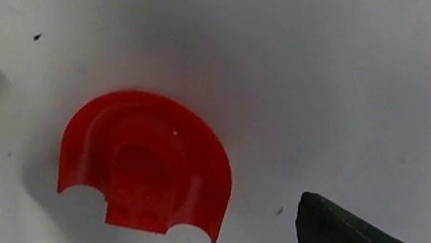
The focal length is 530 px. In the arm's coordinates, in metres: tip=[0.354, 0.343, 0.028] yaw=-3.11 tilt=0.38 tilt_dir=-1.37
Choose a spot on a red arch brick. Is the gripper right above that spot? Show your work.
Red arch brick: at (145, 161)
Where the gripper would land: (143, 203)
Gap right in the picture ≈ 0.001 m
Gap up in the picture ≈ 0.015 m
Picture right, in the arm's axes = (cos(yaw), sin(yaw)) = (cos(-3.11), sin(-3.11)) = (-1.000, -0.032)
Picture up, in the arm's axes = (-sin(yaw), cos(yaw)) = (0.032, -1.000)
Move = gap right × picture right + gap up × picture up = 0.001 × (-1.000, -0.032) + 0.015 × (0.032, -1.000) = (-0.001, -0.015) m
New position = tip + move = (0.354, 0.343) + (-0.001, -0.015) = (0.353, 0.328) m
Length of the move = √((-0.001)² + (-0.015)²) = 0.015 m
Lined up (within 0.02 m)? 0.015 < 0.02, so yes
